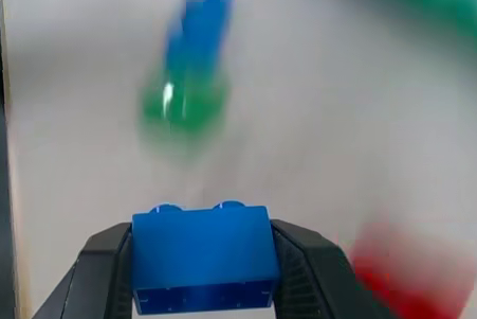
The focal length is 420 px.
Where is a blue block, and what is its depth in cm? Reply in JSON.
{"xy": [204, 257], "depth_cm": 9.1}
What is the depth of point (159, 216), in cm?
9.6
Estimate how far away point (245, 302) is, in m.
0.094
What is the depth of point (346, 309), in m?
0.064
